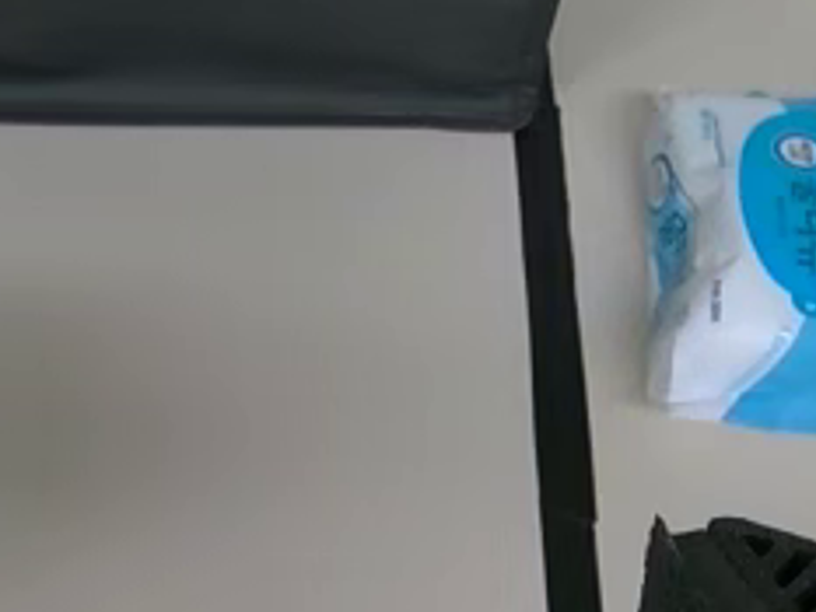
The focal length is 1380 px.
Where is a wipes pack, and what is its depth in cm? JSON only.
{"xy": [782, 326], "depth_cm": 44.7}
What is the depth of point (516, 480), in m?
0.48
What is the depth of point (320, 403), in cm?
49.1
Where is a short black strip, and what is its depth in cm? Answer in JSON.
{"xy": [551, 274], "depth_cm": 51.6}
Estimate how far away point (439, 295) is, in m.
0.51
